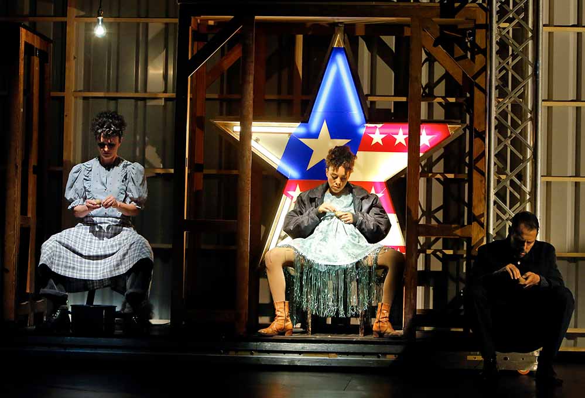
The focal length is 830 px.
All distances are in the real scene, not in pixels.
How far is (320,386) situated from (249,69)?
2551 millimetres

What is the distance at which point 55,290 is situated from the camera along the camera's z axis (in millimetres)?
6684

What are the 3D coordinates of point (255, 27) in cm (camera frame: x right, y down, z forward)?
(-33, -149, 725)

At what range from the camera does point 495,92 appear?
7.50 meters

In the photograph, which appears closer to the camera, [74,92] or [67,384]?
[67,384]

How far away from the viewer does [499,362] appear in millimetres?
6047

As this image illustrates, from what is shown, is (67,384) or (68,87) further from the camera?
(68,87)

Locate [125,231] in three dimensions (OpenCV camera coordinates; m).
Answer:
(-1.37, 0.27, 6.88)

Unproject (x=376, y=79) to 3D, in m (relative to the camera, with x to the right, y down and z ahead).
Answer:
(0.78, -1.11, 7.73)

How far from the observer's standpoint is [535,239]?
19.5 feet

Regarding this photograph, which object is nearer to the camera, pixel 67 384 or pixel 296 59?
pixel 67 384

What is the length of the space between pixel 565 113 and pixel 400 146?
69.1 inches

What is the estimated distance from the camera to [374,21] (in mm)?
6766

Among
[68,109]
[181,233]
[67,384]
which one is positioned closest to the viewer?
[67,384]

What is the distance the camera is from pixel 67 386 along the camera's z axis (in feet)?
17.3

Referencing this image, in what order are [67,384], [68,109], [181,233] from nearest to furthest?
[67,384], [181,233], [68,109]

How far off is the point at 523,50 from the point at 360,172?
6.21 feet

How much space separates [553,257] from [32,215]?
14.7 feet

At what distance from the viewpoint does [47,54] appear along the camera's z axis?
7.73 m

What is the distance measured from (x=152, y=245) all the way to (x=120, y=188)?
1.09 meters

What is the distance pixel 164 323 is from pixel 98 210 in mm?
1430

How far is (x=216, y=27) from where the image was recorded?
297 inches

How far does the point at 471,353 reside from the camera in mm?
6242
